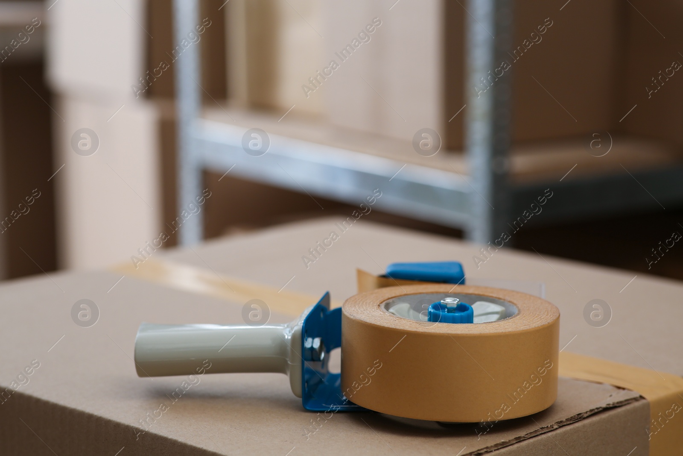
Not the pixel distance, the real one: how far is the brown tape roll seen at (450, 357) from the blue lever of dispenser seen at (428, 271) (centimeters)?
11.8
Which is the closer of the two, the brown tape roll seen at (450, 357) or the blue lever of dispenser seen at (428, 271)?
brown tape roll
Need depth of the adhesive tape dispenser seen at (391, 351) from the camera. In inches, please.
24.4
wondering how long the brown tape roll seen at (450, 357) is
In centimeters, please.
11.3
